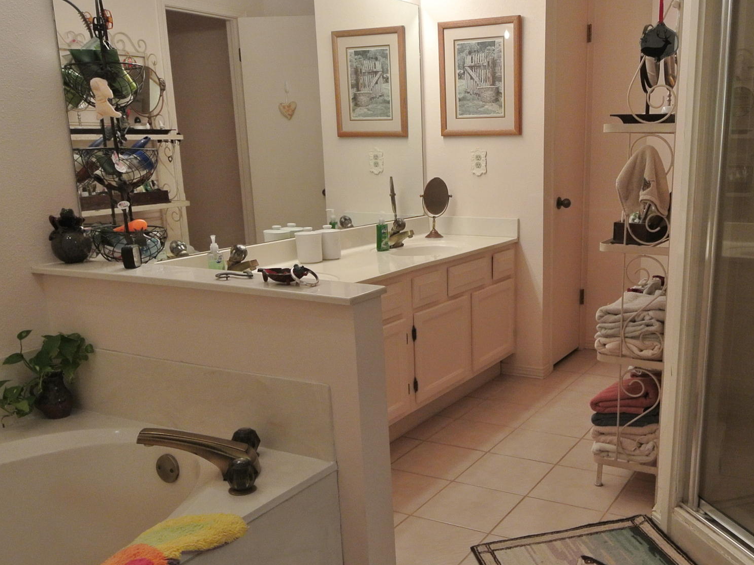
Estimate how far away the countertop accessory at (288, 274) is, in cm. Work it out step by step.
Endpoints: (261, 274), (316, 273)
True size ≈ 14.3 cm
Size in pixels = √((316 − 261)² + (274 − 273)²) = 55 px
Focal length ≈ 740 px
Depth = focal length × true size / size in pixels = 740 × 14.3 / 55 = 192.4 cm
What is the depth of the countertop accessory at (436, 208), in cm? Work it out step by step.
Endpoints: (433, 177), (440, 238)
True size ≈ 33.2 cm
Size in pixels = √((440 − 433)² + (238 − 177)²) = 61 px
Depth = focal length × true size / size in pixels = 740 × 33.2 / 61 = 402.8 cm
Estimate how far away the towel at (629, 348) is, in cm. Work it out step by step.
Endpoints: (594, 346), (663, 350)
True size ≈ 25.7 cm
Size in pixels = √((663 − 594)² + (350 − 346)²) = 69 px
Depth = focal length × true size / size in pixels = 740 × 25.7 / 69 = 275.6 cm
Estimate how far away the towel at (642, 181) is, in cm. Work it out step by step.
Endpoints: (642, 146), (642, 211)
True size ≈ 21.3 cm
Size in pixels = 211 − 146 = 65 px
Depth = focal length × true size / size in pixels = 740 × 21.3 / 65 = 242.5 cm
